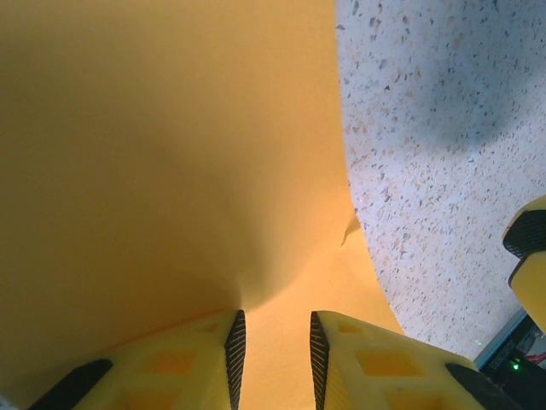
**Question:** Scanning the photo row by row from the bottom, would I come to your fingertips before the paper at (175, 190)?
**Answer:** Yes.

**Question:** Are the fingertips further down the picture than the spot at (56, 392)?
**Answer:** No.

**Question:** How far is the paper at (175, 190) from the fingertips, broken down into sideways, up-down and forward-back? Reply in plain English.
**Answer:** Getting the fingertips onto the paper requires moving 2.3 centimeters left, 4.2 centimeters up and 0.0 centimeters forward.

